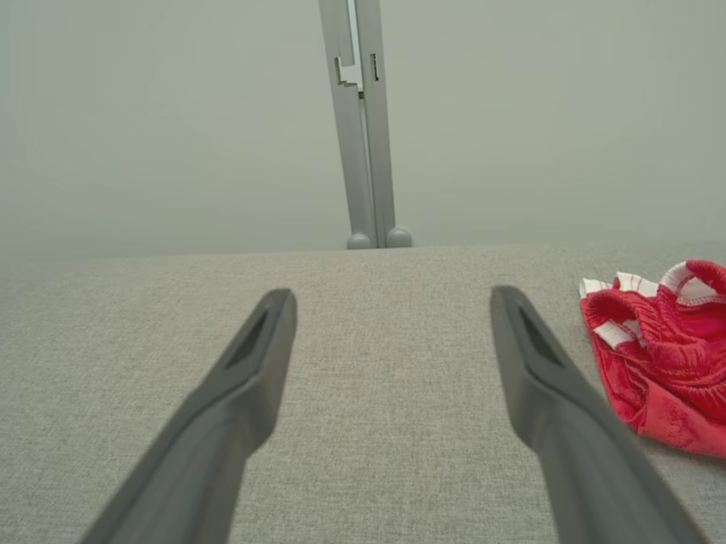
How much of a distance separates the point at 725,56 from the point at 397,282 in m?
0.517

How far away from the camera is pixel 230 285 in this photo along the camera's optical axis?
15.47 inches

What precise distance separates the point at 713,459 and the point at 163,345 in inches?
12.51

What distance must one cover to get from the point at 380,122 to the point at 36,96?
46.1 cm

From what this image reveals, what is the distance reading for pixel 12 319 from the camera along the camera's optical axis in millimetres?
381

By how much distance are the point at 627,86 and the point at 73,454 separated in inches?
26.17

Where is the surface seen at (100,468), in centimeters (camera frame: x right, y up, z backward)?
(-13.2, -9.9, -24.9)

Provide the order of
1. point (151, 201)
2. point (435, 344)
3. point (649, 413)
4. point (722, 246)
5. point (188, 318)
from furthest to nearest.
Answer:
point (151, 201) → point (722, 246) → point (188, 318) → point (435, 344) → point (649, 413)

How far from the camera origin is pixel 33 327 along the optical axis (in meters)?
0.366

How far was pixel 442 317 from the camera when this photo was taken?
331 mm

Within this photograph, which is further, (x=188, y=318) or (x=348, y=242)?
(x=348, y=242)

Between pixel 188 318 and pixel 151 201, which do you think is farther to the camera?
pixel 151 201

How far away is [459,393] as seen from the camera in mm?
269

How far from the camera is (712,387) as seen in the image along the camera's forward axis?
226mm

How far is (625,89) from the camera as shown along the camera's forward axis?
589 millimetres

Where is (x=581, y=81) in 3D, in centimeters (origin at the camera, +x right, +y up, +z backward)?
(27.0, 23.5, -59.1)

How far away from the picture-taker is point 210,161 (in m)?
0.681

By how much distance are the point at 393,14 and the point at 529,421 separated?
1.939ft

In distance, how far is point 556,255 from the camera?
15.84 inches

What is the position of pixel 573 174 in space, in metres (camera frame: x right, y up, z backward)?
(0.285, 0.132, -0.652)

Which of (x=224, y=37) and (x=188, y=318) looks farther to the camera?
(x=224, y=37)

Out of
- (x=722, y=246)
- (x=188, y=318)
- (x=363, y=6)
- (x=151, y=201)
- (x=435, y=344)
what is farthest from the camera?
(x=151, y=201)

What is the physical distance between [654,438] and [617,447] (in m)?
0.202
